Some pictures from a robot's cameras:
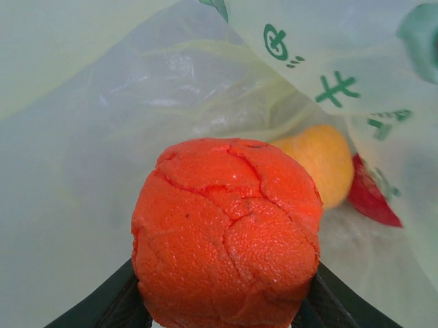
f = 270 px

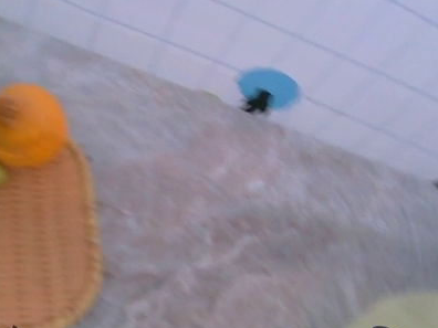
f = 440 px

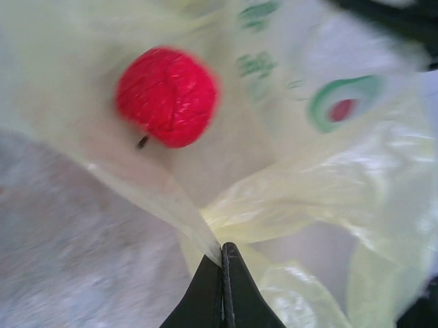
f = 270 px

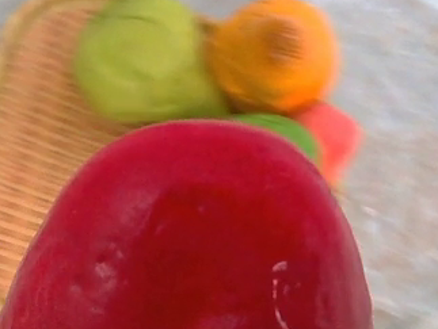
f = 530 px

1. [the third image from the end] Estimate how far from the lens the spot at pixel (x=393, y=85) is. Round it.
About 60 cm from the camera.
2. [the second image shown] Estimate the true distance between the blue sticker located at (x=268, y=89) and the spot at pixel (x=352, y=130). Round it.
approx 16 cm
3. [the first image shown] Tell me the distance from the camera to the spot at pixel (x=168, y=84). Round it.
Estimated at 25 cm.
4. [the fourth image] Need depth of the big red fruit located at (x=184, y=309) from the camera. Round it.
The camera is 6 cm from the big red fruit located at (x=184, y=309).
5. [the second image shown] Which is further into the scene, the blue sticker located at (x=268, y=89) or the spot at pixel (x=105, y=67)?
It would be the blue sticker located at (x=268, y=89).
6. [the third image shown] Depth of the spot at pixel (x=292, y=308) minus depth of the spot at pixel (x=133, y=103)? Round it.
9 cm.
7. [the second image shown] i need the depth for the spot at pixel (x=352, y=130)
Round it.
Around 66 cm.
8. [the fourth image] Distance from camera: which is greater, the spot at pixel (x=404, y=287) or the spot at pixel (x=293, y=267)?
Farther: the spot at pixel (x=404, y=287)
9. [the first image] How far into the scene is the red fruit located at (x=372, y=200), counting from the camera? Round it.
Somewhere near 18 cm.
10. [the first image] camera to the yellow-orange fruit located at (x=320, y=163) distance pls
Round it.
It's about 18 cm away.
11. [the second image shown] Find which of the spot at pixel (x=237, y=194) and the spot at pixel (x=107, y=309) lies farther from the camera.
The spot at pixel (x=237, y=194) is the more distant one.
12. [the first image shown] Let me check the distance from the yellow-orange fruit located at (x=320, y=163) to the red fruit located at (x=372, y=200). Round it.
Roughly 5 cm.
